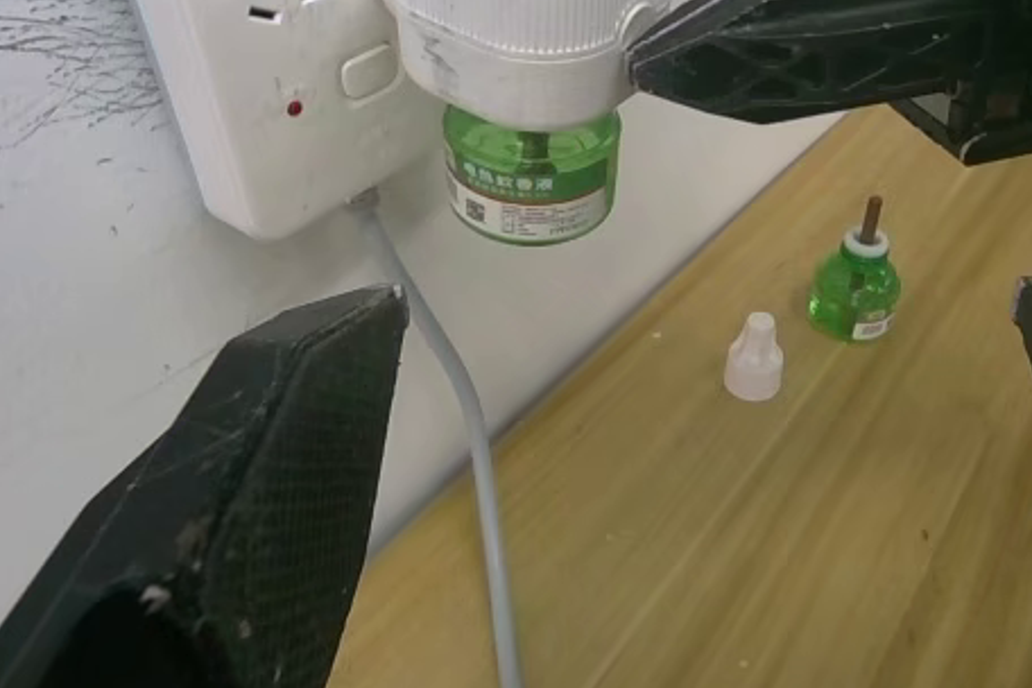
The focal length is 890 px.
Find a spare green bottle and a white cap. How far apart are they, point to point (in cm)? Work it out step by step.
Spare green bottle: pixel (854, 284), depth ~ 43.7 cm
White cap: pixel (757, 360), depth ~ 40.7 cm
Offset in the image plane ~ 6.2 cm
Depth offset = 43.7 - 40.7 = 3.0 cm
Total distance = sqrt(offset in the image plane**2 + depth offset**2) = sqrt(6.2**2 + 3.0**2) = 6.9 cm
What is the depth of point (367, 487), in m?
0.088
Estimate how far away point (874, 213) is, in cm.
42.8
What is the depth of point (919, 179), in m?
0.580
